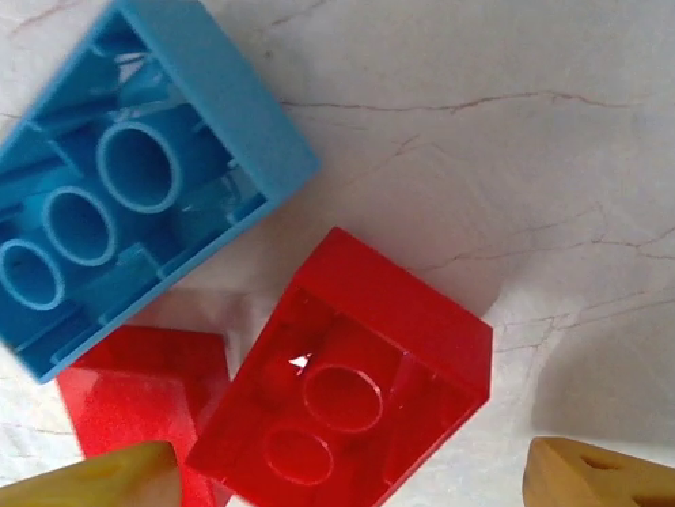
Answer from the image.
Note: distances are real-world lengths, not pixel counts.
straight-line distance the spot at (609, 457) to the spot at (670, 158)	5 cm.
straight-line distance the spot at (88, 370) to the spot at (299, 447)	5 cm.
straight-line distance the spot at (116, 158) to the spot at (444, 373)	6 cm.
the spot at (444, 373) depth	7 cm.
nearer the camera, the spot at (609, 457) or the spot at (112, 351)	The spot at (609, 457).
